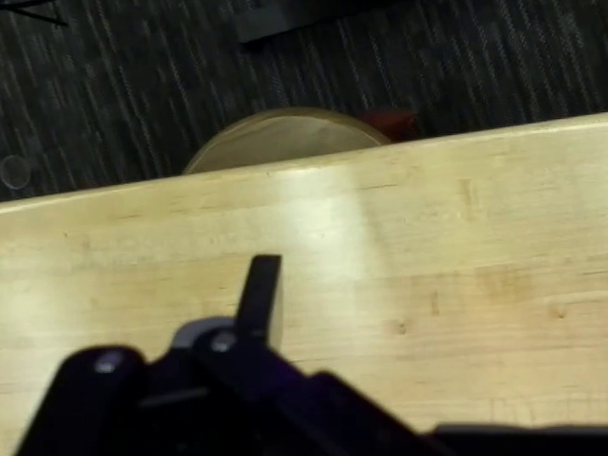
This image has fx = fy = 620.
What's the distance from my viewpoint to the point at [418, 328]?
Roughly 37.5 cm.
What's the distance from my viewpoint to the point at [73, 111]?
Roughly 141.8 cm.
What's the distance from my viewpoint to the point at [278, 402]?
Roughly 9.1 cm.
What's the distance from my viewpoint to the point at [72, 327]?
Roughly 43.6 cm.
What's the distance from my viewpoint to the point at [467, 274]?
Roughly 36.2 cm.
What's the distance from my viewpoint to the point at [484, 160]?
Roughly 35.0 cm.
